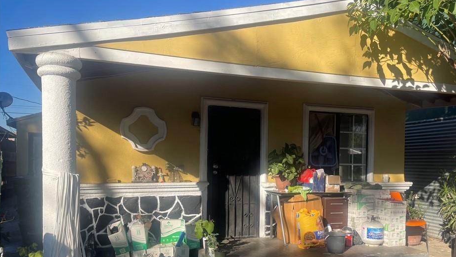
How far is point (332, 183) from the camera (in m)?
6.78
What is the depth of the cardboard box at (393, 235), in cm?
648.8
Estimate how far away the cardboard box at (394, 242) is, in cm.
650.8
